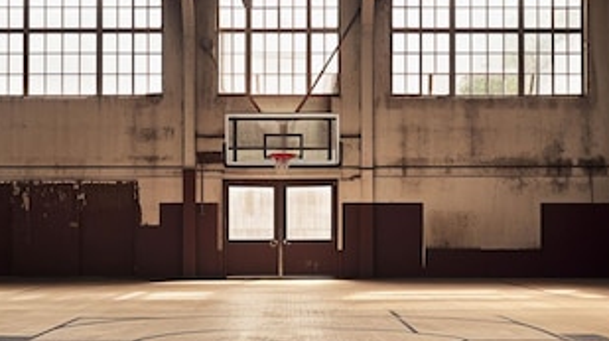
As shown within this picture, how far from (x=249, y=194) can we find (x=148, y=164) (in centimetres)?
265

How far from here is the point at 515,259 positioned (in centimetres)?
2620

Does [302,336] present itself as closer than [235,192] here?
Yes

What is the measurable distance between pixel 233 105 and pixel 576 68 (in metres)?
8.69

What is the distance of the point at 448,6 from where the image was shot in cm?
2636

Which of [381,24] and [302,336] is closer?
[302,336]

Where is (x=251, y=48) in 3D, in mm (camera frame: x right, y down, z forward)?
(-1346, -3088, 26254)

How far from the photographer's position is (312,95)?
2624cm

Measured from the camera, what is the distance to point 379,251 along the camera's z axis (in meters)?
26.2

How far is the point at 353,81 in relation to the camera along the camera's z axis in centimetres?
2620

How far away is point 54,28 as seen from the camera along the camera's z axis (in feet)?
85.2

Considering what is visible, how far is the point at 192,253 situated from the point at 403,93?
6626mm

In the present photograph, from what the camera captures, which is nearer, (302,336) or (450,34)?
(302,336)

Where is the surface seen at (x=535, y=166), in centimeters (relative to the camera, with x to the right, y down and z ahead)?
(577, -10, 2623)

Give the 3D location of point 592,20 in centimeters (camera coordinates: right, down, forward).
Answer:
(722, -376, 2630)

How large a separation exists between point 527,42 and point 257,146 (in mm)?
7298

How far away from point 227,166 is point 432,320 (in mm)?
11862

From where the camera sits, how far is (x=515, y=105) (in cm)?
2621

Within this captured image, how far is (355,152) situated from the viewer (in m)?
26.2

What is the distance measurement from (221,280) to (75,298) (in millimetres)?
6626

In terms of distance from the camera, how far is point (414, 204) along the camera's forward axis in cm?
2618
